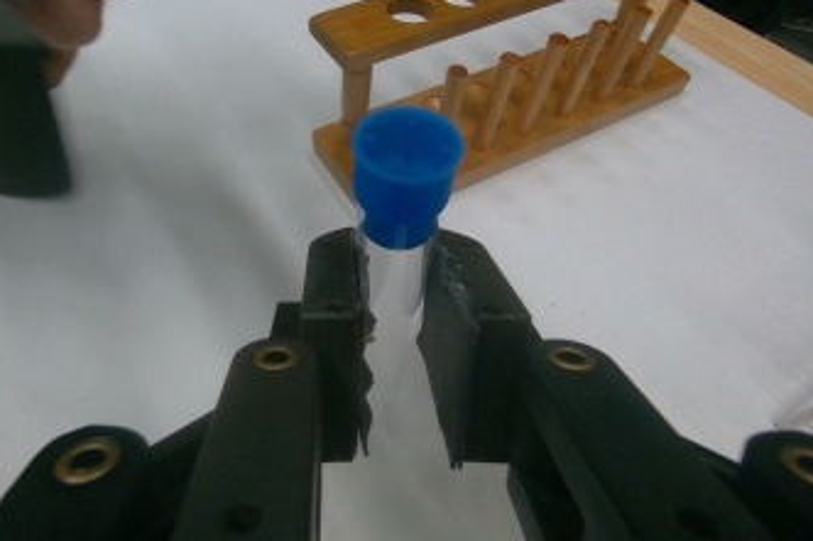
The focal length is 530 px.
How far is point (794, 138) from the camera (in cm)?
32.6
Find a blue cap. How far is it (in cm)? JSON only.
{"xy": [407, 140], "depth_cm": 6.7}
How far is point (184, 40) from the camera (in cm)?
37.5
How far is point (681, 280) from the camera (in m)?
0.262
